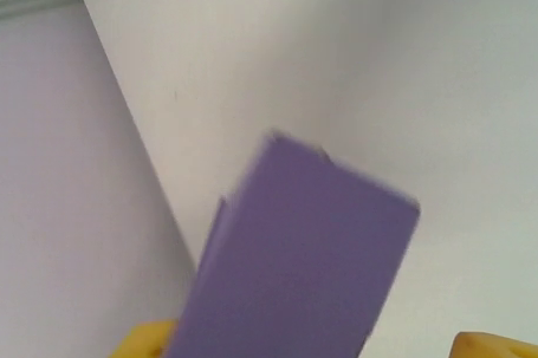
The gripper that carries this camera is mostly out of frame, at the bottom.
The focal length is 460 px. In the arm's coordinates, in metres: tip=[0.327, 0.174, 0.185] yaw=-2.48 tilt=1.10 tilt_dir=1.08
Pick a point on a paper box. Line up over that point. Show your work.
Paper box: pixel (293, 293)
Spot straight below the gripper: (369, 267)
Error right in the picture ~ -0.007 m
Error up in the picture ~ -0.007 m
Picture right, in the arm's axes = (cos(yaw), sin(yaw)) = (cos(-2.48), sin(-2.48)) = (-0.789, -0.614)
Picture up, in the arm's axes = (-sin(yaw), cos(yaw)) = (0.614, -0.789)
Move = error right * picture right + error up * picture up = -0.007 * (-0.789, -0.614) + (-0.007) * (0.614, -0.789) = (0.001, 0.010) m
New position = tip + move = (0.327, 0.174) + (0.001, 0.010) = (0.328, 0.184) m
Length of the move = sqrt(0.001**2 + 0.010**2) = 0.010 m
Lined up to begin with (within 0.02 m)? 0.010 < 0.02, so yes
